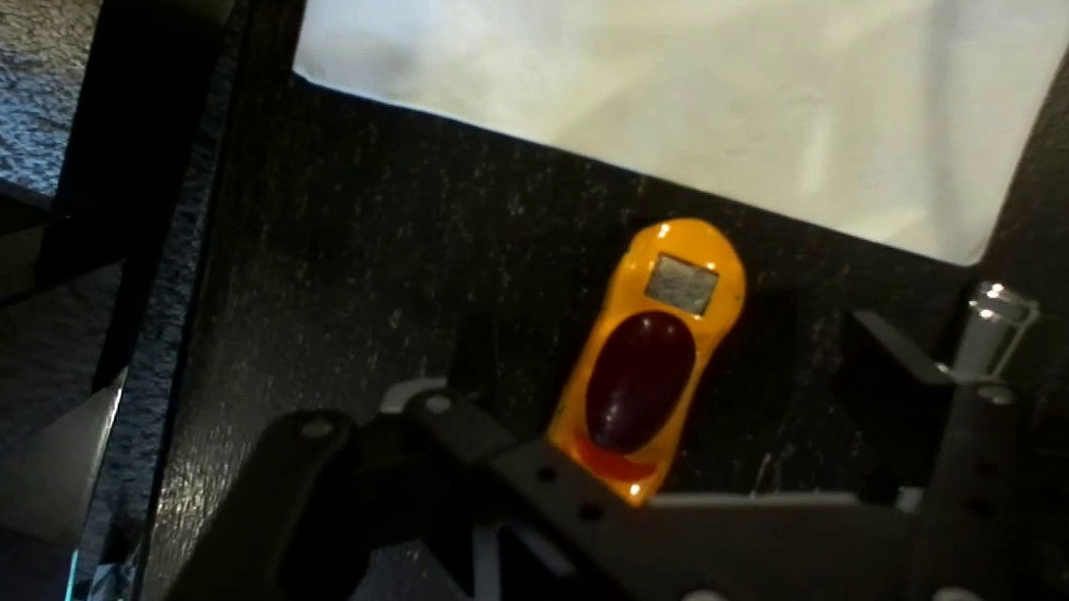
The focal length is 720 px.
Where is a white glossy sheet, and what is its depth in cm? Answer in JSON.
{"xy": [687, 45], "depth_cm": 16.1}
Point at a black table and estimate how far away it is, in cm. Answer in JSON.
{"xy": [373, 242], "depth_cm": 17.2}
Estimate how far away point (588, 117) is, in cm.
16.4
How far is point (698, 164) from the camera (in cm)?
16.7
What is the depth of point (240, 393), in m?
0.181
